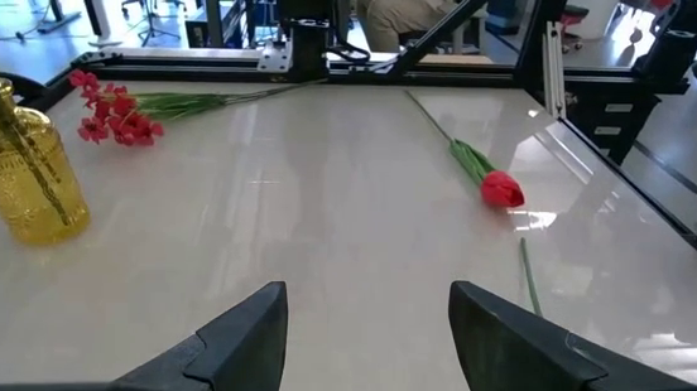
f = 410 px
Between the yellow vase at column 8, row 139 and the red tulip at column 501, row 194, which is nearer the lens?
Going with the yellow vase.

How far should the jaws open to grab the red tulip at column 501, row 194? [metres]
I'd estimate 0.036 m.

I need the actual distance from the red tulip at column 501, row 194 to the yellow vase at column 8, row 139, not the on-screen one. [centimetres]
Roughly 41.9 cm.

